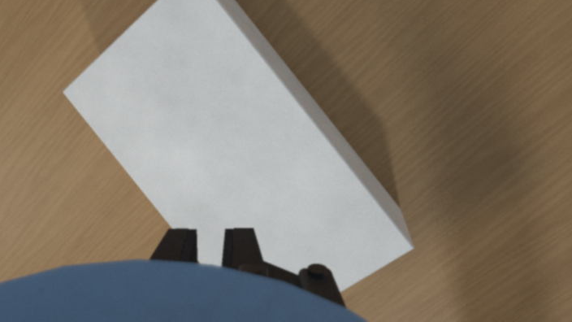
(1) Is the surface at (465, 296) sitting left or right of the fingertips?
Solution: Right
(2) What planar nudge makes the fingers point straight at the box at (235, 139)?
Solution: 0.5 centimetres right / 1.1 centimetres up
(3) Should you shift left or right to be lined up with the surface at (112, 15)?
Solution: Left
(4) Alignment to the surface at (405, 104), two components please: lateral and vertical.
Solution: 10.8 centimetres right / 2.5 centimetres up
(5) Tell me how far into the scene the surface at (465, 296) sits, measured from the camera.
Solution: 28.3 centimetres
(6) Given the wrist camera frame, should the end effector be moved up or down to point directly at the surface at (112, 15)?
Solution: Up
